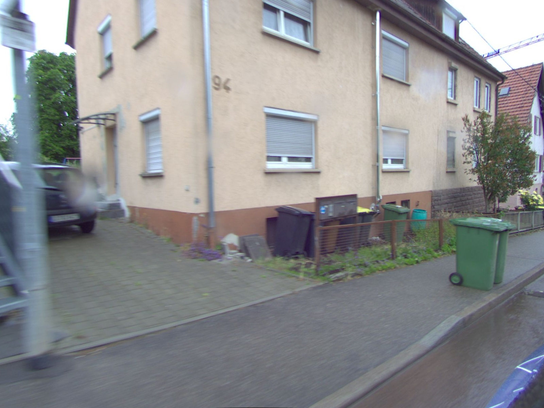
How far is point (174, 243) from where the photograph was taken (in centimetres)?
668

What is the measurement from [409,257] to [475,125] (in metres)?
9.28

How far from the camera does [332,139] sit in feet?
29.0

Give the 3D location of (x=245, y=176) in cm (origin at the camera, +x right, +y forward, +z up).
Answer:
(-56, 691, 54)

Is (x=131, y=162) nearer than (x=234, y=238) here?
No

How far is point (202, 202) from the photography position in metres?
6.23

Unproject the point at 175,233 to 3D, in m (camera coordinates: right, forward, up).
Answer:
(-1.96, 6.81, -0.57)

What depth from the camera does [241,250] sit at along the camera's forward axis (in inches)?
269

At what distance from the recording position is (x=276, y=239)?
7.35 meters

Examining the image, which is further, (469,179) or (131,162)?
(469,179)

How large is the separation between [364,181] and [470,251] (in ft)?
15.2

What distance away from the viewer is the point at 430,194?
43.1 ft

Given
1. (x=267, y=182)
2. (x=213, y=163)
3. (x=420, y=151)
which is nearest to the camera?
(x=213, y=163)

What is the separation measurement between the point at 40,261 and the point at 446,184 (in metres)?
14.1

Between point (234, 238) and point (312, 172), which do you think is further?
point (312, 172)

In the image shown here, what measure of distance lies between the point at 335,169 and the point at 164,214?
4.51 metres

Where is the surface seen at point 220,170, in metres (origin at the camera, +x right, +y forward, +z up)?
(-1.00, 6.49, 0.63)

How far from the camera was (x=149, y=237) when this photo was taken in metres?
7.10

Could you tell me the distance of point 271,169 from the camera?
733 cm

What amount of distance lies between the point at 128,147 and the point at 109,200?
199 cm

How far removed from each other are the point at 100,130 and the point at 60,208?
180 inches

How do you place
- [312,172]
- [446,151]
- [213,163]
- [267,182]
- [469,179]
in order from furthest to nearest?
[469,179], [446,151], [312,172], [267,182], [213,163]

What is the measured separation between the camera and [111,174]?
9.90m
